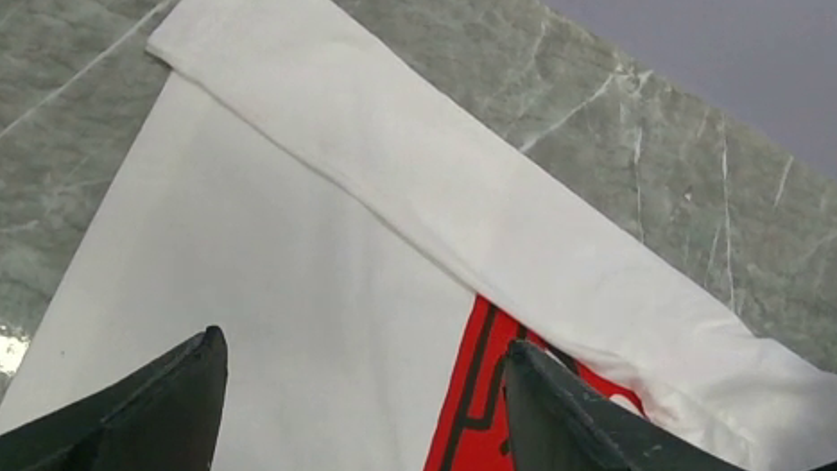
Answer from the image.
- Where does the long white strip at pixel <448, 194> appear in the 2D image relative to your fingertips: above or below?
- Above
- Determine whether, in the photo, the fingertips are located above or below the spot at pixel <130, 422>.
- Above
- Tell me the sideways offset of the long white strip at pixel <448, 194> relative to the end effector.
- Right by 3.9cm
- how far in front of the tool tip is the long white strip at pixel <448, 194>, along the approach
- Approximately 23.9cm
